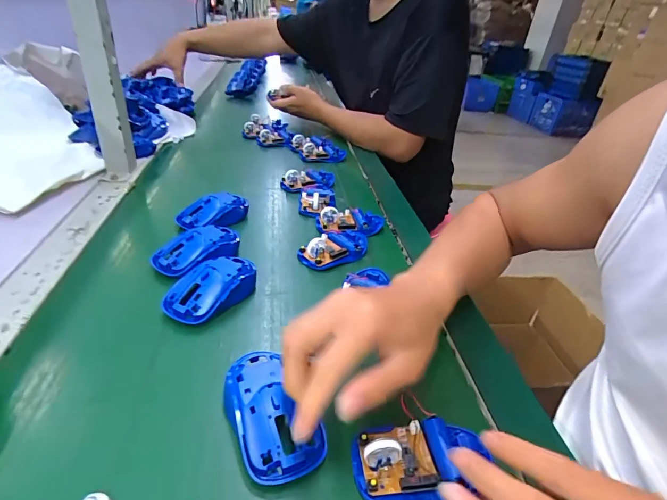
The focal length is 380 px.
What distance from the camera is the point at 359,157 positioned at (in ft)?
2.57

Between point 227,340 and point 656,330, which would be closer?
point 656,330

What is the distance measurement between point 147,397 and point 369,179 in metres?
0.51

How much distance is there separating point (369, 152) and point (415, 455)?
63.9 centimetres

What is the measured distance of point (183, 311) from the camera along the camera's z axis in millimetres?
368

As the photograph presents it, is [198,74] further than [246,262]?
Yes

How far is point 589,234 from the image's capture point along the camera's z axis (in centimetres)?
34.7

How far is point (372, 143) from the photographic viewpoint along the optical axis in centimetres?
81.0

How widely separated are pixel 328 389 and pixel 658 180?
237mm

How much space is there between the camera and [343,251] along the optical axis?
48.2 cm

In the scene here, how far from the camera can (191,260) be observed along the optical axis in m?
0.43

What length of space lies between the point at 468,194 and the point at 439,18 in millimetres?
1707

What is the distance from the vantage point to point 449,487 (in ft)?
0.72

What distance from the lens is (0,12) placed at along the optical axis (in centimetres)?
64.5

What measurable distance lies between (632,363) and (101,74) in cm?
69.4

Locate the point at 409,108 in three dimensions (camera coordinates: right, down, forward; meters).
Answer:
(0.152, -0.281, 0.763)

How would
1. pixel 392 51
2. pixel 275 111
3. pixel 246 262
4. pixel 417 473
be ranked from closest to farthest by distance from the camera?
pixel 417 473 < pixel 246 262 < pixel 392 51 < pixel 275 111

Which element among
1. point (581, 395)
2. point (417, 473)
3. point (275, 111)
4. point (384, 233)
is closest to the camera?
point (417, 473)

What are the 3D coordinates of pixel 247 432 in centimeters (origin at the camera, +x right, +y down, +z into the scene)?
(-6.0, 12.6, 26.5)

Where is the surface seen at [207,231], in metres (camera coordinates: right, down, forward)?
(-0.151, -0.022, 0.458)

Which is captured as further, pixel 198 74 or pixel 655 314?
pixel 198 74

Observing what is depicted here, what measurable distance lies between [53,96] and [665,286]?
94.3 cm

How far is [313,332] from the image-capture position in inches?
9.82
